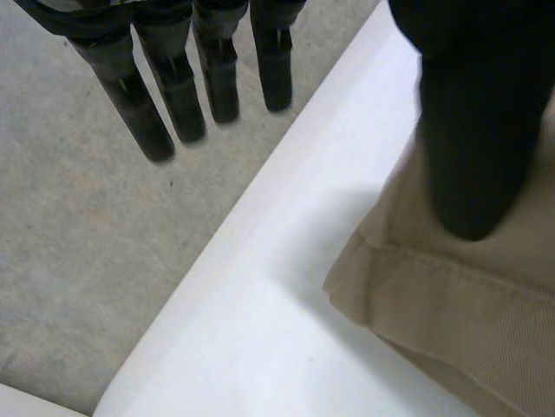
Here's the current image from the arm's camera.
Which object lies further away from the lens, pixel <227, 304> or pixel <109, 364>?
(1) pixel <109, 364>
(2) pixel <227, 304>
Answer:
1
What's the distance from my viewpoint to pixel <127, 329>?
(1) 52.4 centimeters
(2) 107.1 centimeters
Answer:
1
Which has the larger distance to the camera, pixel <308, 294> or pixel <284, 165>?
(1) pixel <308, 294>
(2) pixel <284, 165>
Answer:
2
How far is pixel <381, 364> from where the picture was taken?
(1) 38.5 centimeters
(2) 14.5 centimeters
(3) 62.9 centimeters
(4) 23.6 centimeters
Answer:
2
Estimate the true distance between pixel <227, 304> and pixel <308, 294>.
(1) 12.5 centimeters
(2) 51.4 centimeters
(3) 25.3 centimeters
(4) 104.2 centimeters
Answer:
1
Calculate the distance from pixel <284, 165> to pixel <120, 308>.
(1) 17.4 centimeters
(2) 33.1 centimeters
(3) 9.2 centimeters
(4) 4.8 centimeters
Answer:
2
